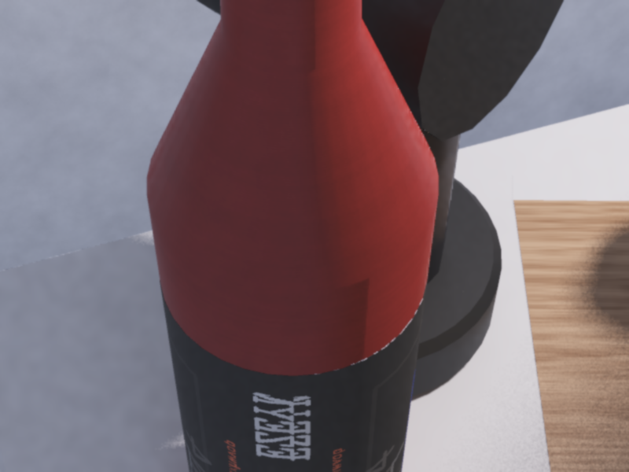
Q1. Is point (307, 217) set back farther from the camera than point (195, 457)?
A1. No.

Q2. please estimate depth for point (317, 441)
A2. About 33.6 cm.

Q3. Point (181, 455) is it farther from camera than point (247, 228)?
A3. Yes.

